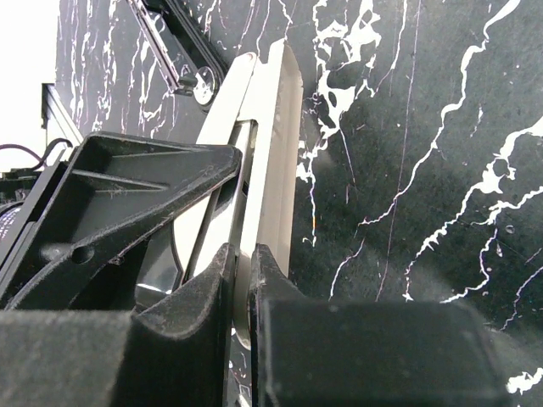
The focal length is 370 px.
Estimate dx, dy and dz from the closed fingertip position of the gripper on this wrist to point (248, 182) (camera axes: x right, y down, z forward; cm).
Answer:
(0.1, -2.9, 1.9)

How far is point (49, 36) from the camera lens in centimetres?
64.6

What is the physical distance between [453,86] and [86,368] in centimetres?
17.6

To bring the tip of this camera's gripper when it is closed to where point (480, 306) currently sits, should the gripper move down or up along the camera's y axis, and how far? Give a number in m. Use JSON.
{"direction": "down", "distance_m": 0.026}

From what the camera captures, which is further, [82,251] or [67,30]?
[67,30]

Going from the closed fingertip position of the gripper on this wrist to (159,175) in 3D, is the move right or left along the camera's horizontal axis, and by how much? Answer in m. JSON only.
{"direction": "left", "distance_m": 0.042}

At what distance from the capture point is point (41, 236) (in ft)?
0.520

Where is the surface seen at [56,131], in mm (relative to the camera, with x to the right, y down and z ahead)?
(-413, -138, 692)

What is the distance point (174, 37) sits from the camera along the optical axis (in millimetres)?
296

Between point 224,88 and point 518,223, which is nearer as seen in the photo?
point 518,223

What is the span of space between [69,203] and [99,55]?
0.386m

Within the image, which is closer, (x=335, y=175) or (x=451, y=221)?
(x=451, y=221)

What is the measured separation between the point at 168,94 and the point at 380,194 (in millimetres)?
241

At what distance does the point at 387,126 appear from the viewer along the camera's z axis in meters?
0.187

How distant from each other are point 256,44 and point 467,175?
0.164 m

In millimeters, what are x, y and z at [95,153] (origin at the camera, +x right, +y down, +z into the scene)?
(-89, -26, 184)

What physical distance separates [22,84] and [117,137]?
2.151 ft

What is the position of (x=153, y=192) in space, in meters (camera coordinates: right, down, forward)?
(-0.055, -0.005, 0.170)

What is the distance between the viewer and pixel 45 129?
746 millimetres

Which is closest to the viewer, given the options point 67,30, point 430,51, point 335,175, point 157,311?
point 157,311

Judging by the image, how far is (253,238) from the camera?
0.142m

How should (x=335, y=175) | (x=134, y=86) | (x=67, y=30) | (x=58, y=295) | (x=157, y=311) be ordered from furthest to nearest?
(x=67, y=30) → (x=134, y=86) → (x=335, y=175) → (x=58, y=295) → (x=157, y=311)

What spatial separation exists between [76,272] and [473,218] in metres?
0.168

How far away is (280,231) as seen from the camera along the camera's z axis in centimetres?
16.1

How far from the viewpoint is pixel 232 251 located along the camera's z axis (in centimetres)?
13.4

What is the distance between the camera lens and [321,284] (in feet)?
0.754

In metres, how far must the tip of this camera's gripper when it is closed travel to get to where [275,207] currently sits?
0.023
